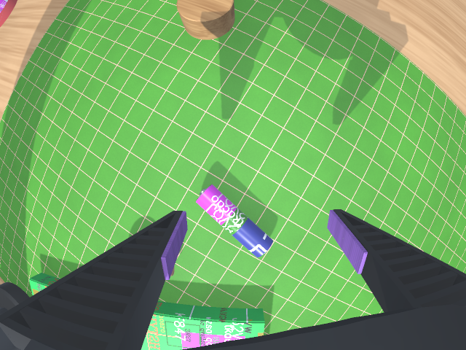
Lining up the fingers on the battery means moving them 0.011 metres left and 0.015 metres down.
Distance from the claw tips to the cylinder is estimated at 0.120 metres.
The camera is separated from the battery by 0.134 metres.
